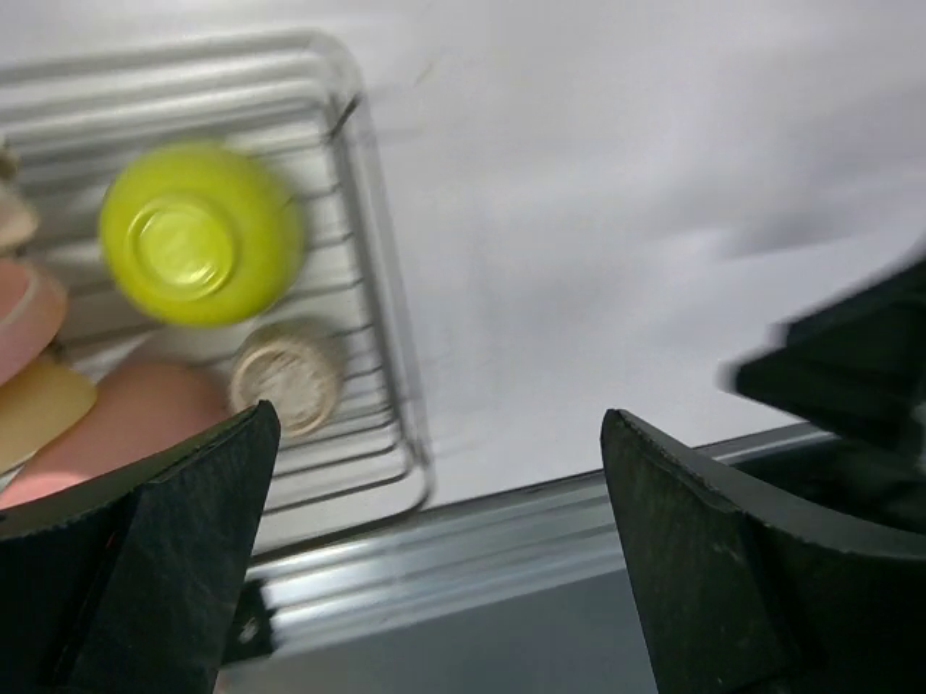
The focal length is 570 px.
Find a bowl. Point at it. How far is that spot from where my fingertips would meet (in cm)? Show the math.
Where the fingertips would meet: pixel (438, 418), depth ≈ 14.9 cm
Bowl: pixel (200, 227), depth ≈ 29.1 cm
Forward = object depth - fingertip depth = 29.1 - 14.9 = 14.2 cm
Right of the fingertips ≈ -12.9 cm
Down from the fingertips ≈ -8.1 cm
Total distance = √(forward² + right² + down²) = √(14.2² + (-12.9)² + (-8.1)²) = 20.8 cm
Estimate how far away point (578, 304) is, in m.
0.42
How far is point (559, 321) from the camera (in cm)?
42.6
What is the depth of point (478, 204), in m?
0.39
